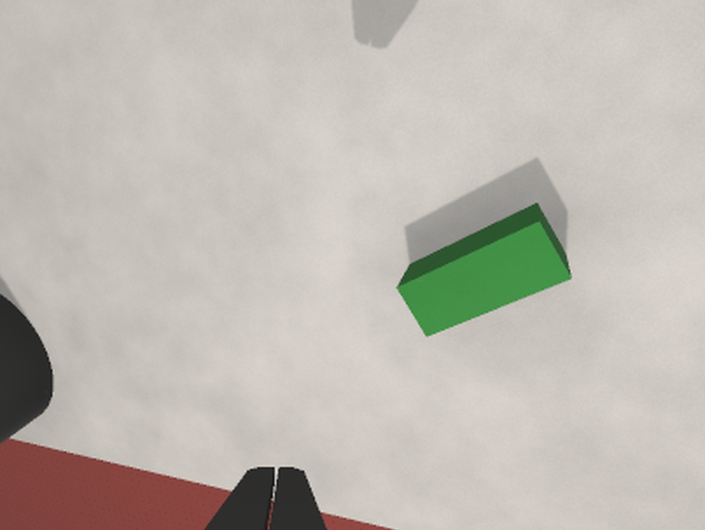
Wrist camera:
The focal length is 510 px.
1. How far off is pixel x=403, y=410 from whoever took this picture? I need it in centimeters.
25.5
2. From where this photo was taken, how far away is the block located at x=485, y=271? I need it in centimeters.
19.0
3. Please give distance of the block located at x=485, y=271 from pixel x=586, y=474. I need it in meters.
0.116
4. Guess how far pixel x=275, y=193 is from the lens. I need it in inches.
9.2
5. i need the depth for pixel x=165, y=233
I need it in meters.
0.260
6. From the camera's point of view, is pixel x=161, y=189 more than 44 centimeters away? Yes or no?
no
